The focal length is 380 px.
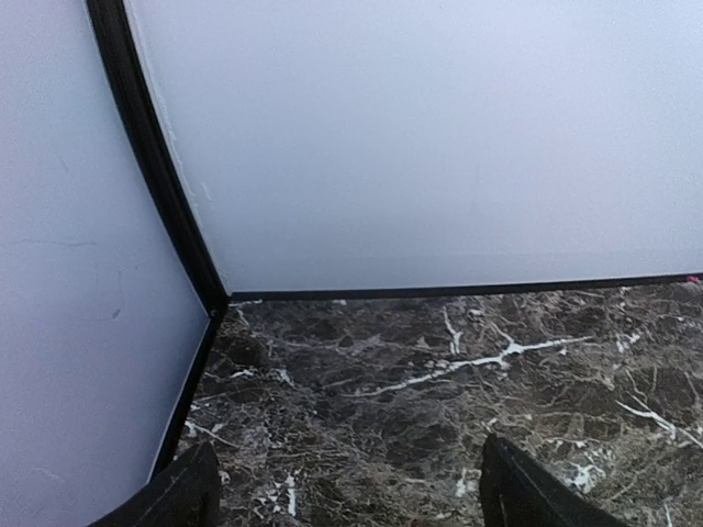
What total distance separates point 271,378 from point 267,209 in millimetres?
195

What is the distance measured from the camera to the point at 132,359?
357mm

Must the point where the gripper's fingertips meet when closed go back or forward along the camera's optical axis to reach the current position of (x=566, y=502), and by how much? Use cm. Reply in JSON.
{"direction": "back", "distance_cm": 3.7}

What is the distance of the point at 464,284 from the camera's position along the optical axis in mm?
479

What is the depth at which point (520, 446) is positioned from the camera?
0.29m

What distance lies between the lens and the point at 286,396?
37.3cm

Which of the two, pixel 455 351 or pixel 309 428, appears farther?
pixel 455 351

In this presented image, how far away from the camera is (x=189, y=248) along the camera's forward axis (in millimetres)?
462

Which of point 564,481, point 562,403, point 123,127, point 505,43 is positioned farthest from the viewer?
point 123,127

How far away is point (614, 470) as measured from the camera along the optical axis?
24.8 centimetres

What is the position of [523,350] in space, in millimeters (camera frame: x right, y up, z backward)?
(198, -94, -374)

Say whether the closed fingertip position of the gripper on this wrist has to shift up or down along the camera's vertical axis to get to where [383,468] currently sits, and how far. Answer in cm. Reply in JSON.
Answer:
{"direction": "down", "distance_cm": 12.7}

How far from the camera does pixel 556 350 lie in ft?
1.19

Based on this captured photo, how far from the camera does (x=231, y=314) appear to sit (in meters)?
0.48

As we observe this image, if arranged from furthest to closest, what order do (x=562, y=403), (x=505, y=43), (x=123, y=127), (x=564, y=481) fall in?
(x=123, y=127) → (x=562, y=403) → (x=505, y=43) → (x=564, y=481)

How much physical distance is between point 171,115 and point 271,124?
0.391 ft

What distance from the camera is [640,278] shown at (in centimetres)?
43.6

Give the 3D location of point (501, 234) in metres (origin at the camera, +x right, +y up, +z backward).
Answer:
(0.191, 0.037, -0.426)

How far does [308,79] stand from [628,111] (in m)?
0.35

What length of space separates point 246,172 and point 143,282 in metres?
0.17

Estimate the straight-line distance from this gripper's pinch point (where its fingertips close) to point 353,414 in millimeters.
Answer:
272

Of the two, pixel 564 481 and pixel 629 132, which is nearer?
pixel 564 481

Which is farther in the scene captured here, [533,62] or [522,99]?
[522,99]

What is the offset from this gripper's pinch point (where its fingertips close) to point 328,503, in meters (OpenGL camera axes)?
(-0.014, -0.152, -0.189)

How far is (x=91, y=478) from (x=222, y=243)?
32.6 centimetres

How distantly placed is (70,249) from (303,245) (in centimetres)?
27.3

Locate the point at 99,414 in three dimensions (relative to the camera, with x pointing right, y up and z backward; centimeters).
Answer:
(-23.5, -14.5, -29.3)
